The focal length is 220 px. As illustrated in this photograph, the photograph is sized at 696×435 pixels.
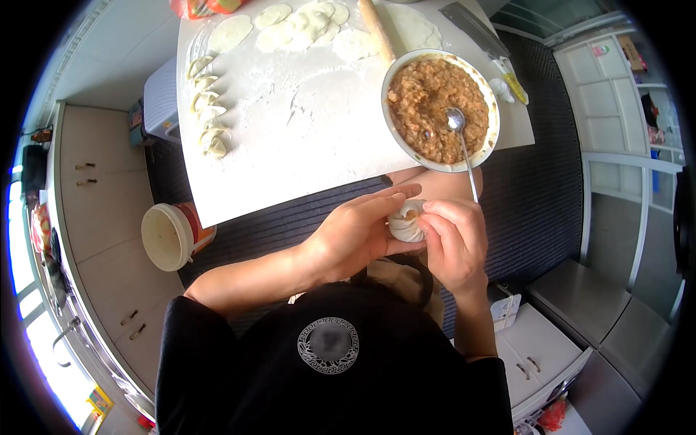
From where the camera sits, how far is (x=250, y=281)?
0.730 feet

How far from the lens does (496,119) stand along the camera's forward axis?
310 mm

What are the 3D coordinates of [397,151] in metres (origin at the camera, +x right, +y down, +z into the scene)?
(0.083, -0.128, 0.386)

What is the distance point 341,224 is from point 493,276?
1399 millimetres

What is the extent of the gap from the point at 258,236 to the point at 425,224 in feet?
3.450

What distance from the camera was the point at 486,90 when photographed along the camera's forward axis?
0.985ft

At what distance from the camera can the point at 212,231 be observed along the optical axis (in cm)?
98.0

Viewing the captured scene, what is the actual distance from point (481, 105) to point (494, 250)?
1.146 m

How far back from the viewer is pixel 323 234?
7.81 inches

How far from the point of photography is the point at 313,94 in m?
0.358

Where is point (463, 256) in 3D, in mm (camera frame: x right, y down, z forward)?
(107, 34, 193)

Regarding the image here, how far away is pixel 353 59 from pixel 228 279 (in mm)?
421

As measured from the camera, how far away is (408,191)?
249mm

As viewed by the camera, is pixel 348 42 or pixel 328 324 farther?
pixel 348 42

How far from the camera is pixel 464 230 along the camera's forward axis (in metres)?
0.187

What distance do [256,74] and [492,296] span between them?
158.6 cm

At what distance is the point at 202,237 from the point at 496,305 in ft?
4.993

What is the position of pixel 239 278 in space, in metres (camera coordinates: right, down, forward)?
(-0.129, 0.066, 0.229)

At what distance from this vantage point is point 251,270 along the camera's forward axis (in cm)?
22.5
